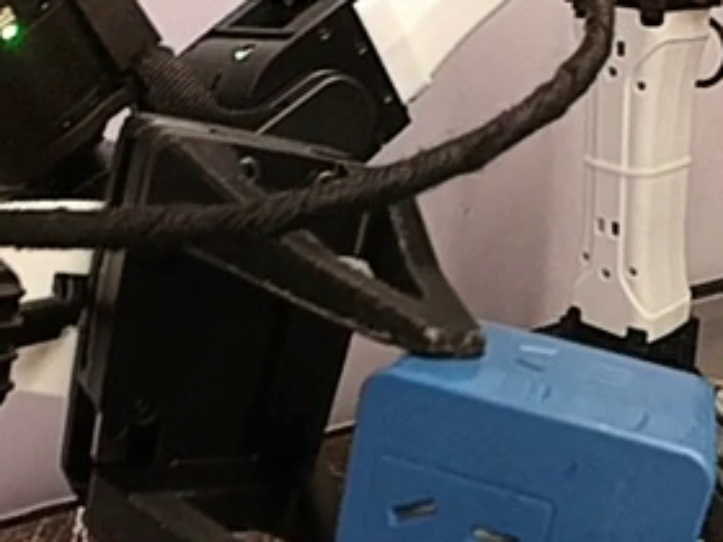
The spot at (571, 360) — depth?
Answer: ~0.166 m.
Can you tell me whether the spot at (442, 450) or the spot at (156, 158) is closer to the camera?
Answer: The spot at (442, 450).
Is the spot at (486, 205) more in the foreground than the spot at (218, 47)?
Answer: Nope.
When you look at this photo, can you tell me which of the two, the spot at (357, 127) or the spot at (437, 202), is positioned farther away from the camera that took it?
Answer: The spot at (437, 202).
